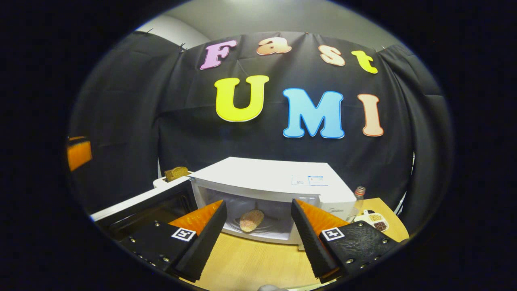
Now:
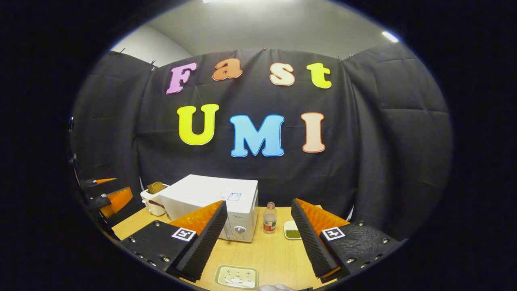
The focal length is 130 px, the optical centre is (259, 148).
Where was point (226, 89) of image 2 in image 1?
[275, 63]
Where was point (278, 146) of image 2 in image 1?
[339, 127]
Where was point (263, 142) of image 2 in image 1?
[322, 121]
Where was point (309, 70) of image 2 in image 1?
[355, 55]
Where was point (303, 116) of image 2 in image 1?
[359, 97]
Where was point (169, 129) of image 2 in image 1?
[203, 104]
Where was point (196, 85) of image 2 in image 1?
[237, 59]
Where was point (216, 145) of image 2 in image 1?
[263, 123]
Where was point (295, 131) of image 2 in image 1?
[354, 111]
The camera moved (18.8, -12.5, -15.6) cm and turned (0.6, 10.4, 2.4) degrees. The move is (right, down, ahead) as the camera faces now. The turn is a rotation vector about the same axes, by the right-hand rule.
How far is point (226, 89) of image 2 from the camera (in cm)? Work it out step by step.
Same point in image 1: (275, 63)
Lens distortion: too large to triangulate
Depth ≈ 81.4 cm
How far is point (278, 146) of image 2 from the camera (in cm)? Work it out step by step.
Same point in image 1: (339, 127)
Lens distortion: too large to triangulate
Depth ≈ 82.6 cm
